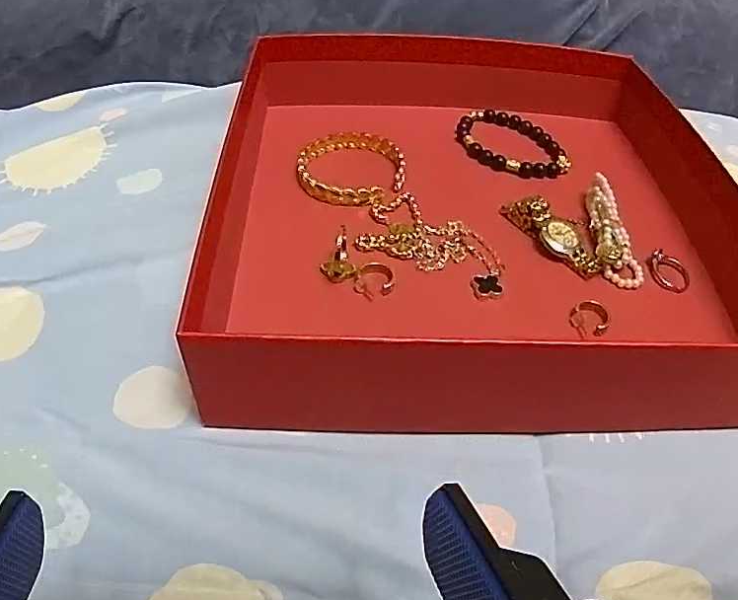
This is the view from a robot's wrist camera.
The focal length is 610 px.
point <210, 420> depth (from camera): 20.2 centimetres
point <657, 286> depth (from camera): 27.1 centimetres
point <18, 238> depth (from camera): 27.1 centimetres
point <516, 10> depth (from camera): 74.8 centimetres
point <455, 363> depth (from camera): 18.2 centimetres
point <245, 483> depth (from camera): 19.1 centimetres
